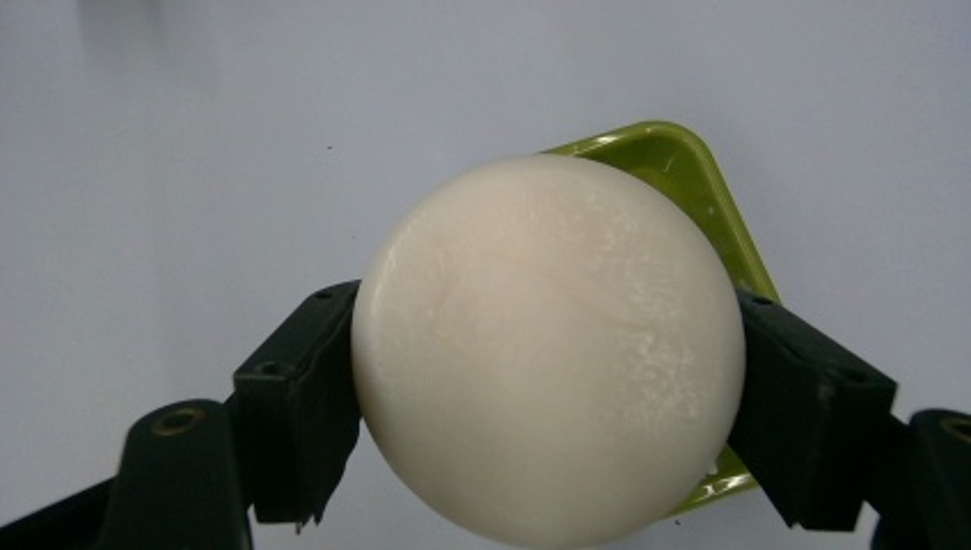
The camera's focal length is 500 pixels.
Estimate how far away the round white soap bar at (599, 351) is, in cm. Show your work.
Actual span ≈ 6.0 cm
Edge pixels: (353, 351), (743, 351)
Apparent span = 743 - 353 = 390 px
Depth = focal length × actual span / apparent span = 500 × 6.0 / 390 = 7.7 cm
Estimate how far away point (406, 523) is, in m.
0.186
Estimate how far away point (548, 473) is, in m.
0.069
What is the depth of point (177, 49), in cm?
24.7
